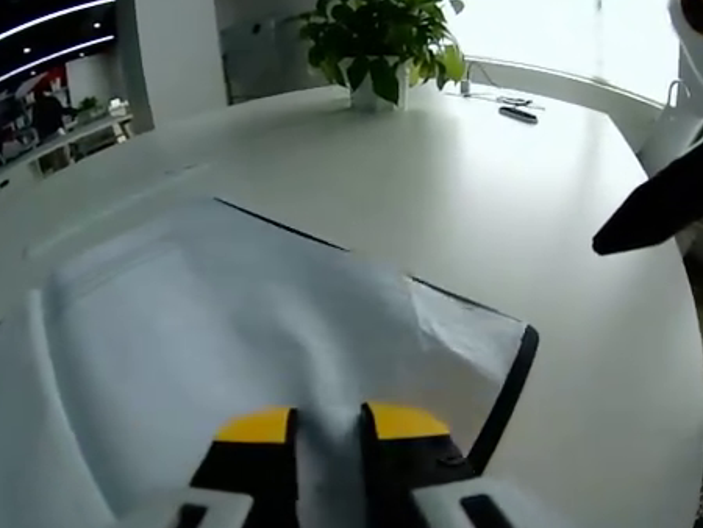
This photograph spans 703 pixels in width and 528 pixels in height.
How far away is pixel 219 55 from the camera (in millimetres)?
2322

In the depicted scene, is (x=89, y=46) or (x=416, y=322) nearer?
(x=416, y=322)

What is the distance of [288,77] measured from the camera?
2686mm

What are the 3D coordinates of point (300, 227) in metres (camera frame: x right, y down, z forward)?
(-0.040, -0.029, 0.259)

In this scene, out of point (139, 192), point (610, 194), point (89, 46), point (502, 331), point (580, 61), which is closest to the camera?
point (502, 331)

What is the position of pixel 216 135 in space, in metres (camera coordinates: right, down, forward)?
(-0.269, -0.260, 0.585)

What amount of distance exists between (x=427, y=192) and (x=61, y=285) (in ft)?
1.09

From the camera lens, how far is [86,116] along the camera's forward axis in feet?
9.78

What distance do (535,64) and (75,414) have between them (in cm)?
239.9

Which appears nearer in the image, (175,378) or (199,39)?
(175,378)

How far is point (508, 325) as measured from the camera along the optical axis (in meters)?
0.16

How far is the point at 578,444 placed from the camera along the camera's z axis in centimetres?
10.3

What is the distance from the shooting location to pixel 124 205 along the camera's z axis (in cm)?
33.2

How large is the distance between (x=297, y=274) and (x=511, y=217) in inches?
7.51

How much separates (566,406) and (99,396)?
0.22 meters

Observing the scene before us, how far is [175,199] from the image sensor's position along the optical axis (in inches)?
12.94

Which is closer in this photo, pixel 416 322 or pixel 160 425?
pixel 160 425

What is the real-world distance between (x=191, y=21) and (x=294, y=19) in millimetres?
2353

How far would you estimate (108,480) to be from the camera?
0.08m

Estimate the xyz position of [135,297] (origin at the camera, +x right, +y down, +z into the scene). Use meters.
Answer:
(-0.136, 0.022, 0.175)

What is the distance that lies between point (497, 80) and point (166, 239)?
2.20 m

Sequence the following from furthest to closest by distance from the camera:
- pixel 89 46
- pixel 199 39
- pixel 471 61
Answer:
pixel 89 46
pixel 199 39
pixel 471 61

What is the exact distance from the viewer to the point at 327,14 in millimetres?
580
